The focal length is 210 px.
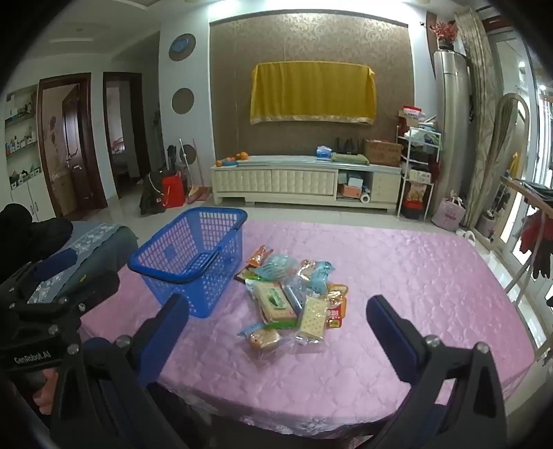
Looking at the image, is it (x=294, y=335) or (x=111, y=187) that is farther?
(x=111, y=187)

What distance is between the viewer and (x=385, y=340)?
8.4 centimetres

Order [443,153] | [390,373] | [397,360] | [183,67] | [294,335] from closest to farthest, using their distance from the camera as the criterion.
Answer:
[397,360] < [390,373] < [294,335] < [443,153] < [183,67]

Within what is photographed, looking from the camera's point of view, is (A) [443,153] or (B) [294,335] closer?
(B) [294,335]

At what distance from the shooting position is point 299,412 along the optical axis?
0.724ft

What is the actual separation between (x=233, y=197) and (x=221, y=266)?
1783 millimetres

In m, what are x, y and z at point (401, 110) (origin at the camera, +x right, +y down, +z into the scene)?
(1.176, -1.184, 1.508)

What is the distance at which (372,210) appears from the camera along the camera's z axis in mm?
1791

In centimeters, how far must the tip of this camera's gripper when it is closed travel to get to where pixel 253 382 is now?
23.8

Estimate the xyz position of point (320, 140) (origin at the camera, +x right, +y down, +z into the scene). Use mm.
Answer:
(416, -905, 1867)

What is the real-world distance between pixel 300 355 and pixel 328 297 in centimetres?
13.9

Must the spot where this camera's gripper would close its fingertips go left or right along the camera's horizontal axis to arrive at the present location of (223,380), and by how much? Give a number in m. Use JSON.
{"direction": "left", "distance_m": 0.085}

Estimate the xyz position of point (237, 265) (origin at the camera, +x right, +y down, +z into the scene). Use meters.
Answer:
(-0.096, 0.074, 0.504)

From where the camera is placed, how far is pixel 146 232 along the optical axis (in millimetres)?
1601

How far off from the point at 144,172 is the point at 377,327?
4.092 metres

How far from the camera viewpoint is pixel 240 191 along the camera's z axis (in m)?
1.901

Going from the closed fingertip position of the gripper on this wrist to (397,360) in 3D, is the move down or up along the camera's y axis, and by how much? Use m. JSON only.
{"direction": "down", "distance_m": 0.019}

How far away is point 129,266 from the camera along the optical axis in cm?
31.4

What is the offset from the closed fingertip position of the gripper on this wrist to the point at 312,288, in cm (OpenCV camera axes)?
(7.0, 7.1, 28.6)

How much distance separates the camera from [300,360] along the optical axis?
29.9cm

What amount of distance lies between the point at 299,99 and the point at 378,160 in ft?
2.951

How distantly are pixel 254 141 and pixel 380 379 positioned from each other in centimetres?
213.1

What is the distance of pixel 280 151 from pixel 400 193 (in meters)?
1.224

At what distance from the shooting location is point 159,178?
183.8 centimetres

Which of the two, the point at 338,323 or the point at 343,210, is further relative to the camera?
the point at 343,210

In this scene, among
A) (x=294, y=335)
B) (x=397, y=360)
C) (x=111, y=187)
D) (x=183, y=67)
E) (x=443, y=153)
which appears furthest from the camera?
(x=111, y=187)

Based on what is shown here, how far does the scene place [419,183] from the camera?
4.946ft
